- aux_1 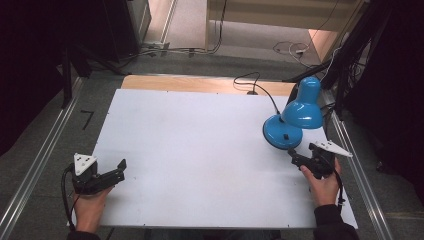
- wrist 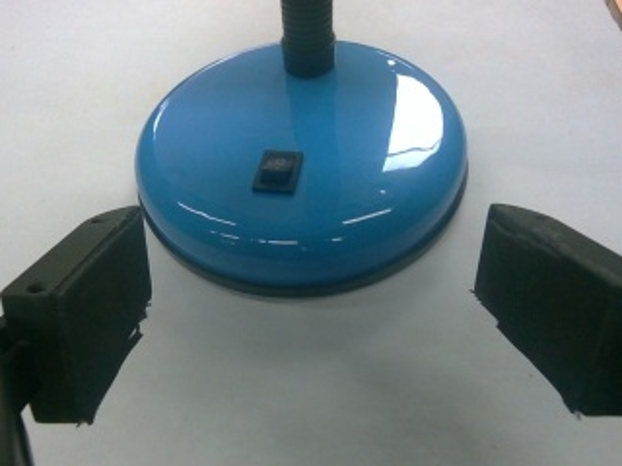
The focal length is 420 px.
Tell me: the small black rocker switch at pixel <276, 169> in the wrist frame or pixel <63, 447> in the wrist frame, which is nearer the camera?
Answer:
pixel <63, 447> in the wrist frame
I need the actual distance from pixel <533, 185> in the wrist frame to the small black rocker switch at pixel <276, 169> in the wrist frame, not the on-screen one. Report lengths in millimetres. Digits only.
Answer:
108
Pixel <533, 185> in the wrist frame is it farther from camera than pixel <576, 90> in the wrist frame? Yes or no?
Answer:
No.
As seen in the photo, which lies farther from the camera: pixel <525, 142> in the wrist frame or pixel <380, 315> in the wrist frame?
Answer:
pixel <525, 142> in the wrist frame
